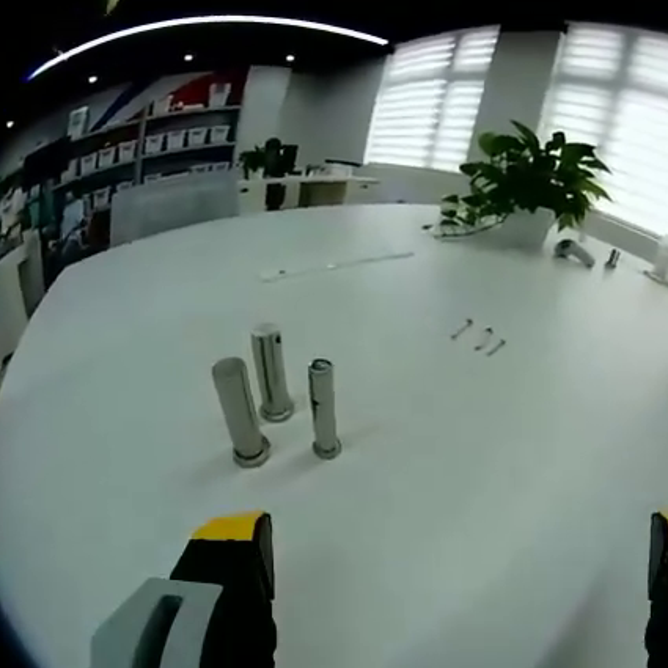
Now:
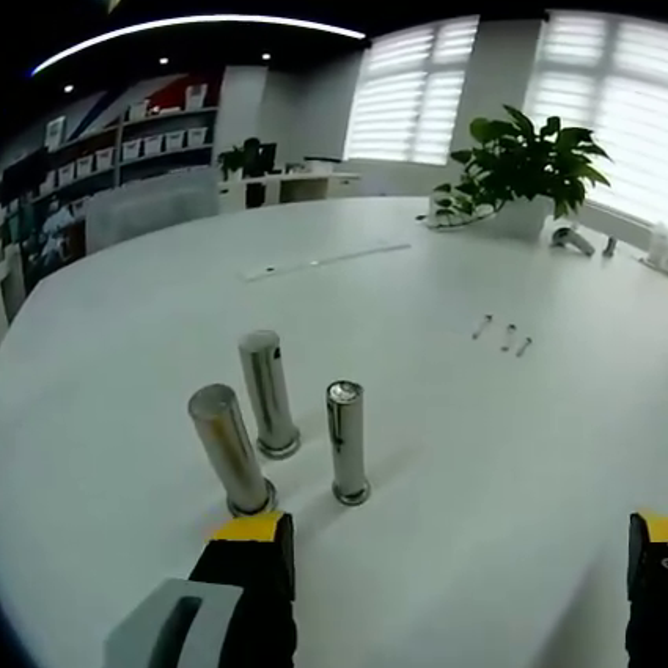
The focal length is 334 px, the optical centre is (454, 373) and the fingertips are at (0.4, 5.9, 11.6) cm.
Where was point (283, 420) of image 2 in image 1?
[281, 392]
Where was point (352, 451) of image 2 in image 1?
[326, 413]
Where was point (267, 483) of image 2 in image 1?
[264, 439]
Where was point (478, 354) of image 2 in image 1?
[456, 353]
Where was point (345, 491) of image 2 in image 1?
[321, 446]
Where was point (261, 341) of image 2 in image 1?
[267, 330]
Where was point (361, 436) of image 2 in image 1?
[333, 400]
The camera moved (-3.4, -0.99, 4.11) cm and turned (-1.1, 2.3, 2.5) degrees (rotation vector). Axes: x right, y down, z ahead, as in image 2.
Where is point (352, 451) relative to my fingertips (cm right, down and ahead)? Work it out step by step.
In image 1: (326, 413)
Lens distortion: too large to triangulate
Depth by eye ≈ 12.4 cm
Right of the camera ≈ -4.0 cm
Down from the camera ≈ 3.1 cm
From the fingertips = (right, down, depth) − fingertips = (-4.0, 3.1, 12.4) − (0.4, 5.9, 11.6) = (-4.4, -2.8, 0.8) cm
Between the fingers? no
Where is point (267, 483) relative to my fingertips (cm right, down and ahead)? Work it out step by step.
In image 1: (264, 439)
Lens distortion: too large to triangulate
Depth by eye ≈ 13.6 cm
Right of the camera ≈ -9.0 cm
Down from the camera ≈ 5.3 cm
From the fingertips = (right, down, depth) − fingertips = (-9.0, 5.3, 13.6) − (0.4, 5.9, 11.6) = (-9.4, -0.6, 2.0) cm
Between the fingers? no
